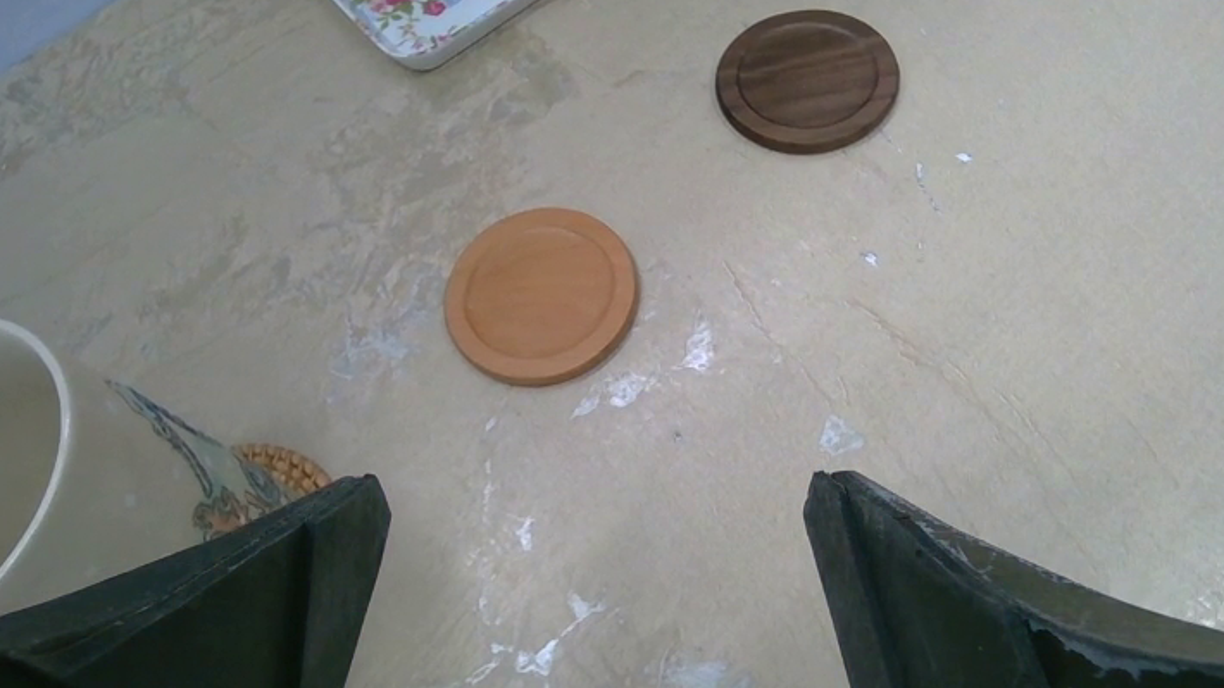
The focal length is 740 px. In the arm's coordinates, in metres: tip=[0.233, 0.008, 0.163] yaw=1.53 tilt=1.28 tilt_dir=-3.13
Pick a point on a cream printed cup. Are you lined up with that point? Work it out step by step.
Cream printed cup: at (56, 475)
Where the gripper would land if lowered straight down: (682, 606)
Gap right in the image ≈ -0.134 m
Gap up in the image ≈ 0.012 m
Image right, in the arm's axes = (cos(yaw), sin(yaw)) = (cos(1.53), sin(1.53)) = (0.041, 0.999)
Image up, in the arm's axes = (-sin(yaw), cos(yaw)) = (-0.999, 0.041)
Move = gap right × image right + gap up × image up = -0.134 × (0.041, 0.999) + 0.012 × (-0.999, 0.041) = (-0.017, -0.133) m
New position = tip + move = (0.233, 0.008) + (-0.017, -0.133) = (0.216, -0.125) m
Distance to move = √((-0.017)² + (-0.133)²) = 0.134 m
Lined up (within 0.02 m)? 0.134 ≥ 0.02, so no
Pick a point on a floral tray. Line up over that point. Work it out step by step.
Floral tray: at (426, 0)
Where the gripper would land if lowered straight down: (682, 606)
Gap right in the image ≈ -0.140 m
Gap up in the image ≈ 0.342 m
Image right, in the arm's axes = (cos(yaw), sin(yaw)) = (cos(1.53), sin(1.53)) = (0.041, 0.999)
Image up, in the arm's axes = (-sin(yaw), cos(yaw)) = (-0.999, 0.041)
Move = gap right × image right + gap up × image up = -0.140 × (0.041, 0.999) + 0.342 × (-0.999, 0.041) = (-0.347, -0.126) m
New position = tip + move = (0.233, 0.008) + (-0.347, -0.126) = (-0.114, -0.118) m
Distance to move = √((-0.347)² + (-0.126)²) = 0.369 m
Already lined up (within 0.02 m)? 0.369 ≥ 0.02, so no
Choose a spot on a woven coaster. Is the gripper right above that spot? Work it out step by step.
Woven coaster: at (295, 471)
Where the gripper would land if lowered straight down: (682, 606)
Gap right in the image ≈ -0.167 m
Gap up in the image ≈ 0.058 m
Image right, in the arm's axes = (cos(yaw), sin(yaw)) = (cos(1.53), sin(1.53)) = (0.041, 0.999)
Image up, in the arm's axes = (-sin(yaw), cos(yaw)) = (-0.999, 0.041)
Move = gap right × image right + gap up × image up = -0.167 × (0.041, 0.999) + 0.058 × (-0.999, 0.041) = (-0.065, -0.164) m
New position = tip + move = (0.233, 0.008) + (-0.065, -0.164) = (0.168, -0.156) m
Distance to move = √((-0.065)² + (-0.164)²) = 0.176 m
Lined up (within 0.02 m)? 0.176 ≥ 0.02, so no
